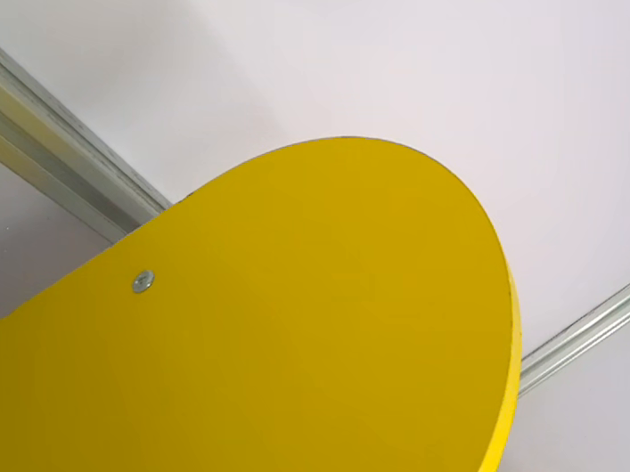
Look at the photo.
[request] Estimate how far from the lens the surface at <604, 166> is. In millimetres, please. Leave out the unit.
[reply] 551
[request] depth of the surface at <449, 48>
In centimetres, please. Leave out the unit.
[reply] 39.0
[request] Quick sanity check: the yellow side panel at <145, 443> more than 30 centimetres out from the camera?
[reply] No.
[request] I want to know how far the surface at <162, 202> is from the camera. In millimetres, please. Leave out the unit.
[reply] 391
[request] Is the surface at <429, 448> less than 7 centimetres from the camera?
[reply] No.
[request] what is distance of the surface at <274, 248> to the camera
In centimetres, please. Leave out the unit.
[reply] 25.4
